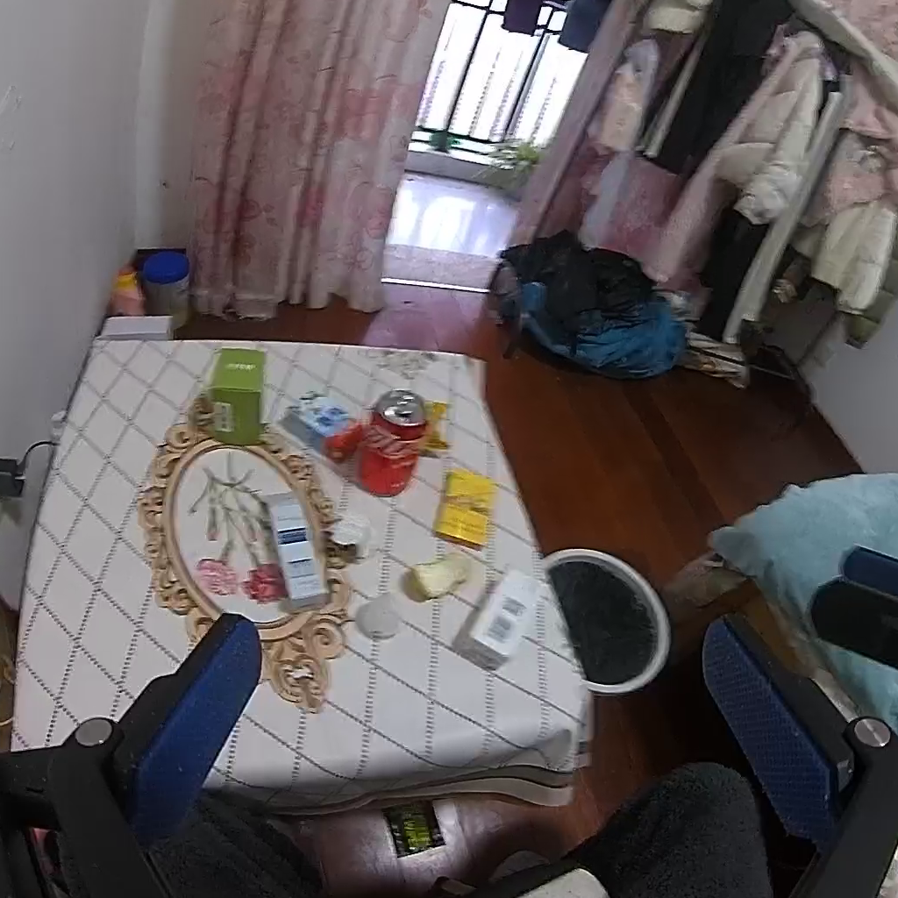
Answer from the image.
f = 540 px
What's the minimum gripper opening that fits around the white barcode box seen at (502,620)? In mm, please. 53 mm
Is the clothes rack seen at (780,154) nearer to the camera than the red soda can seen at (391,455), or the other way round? the red soda can
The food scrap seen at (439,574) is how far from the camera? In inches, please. 21.3 in
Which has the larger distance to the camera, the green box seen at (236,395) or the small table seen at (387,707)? the green box
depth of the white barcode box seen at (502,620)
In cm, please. 49.8 cm
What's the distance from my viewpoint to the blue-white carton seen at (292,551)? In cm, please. 47.6 cm
